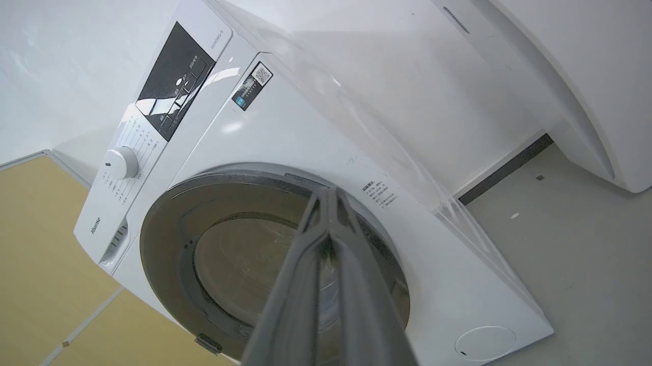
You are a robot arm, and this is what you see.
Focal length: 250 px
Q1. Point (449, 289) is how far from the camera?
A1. 42.8 centimetres

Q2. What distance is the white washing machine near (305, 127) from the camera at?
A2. 34.4 centimetres

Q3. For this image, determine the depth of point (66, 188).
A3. 100.6 centimetres

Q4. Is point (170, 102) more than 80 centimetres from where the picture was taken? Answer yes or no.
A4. no

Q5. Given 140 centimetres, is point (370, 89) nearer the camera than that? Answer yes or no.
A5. yes

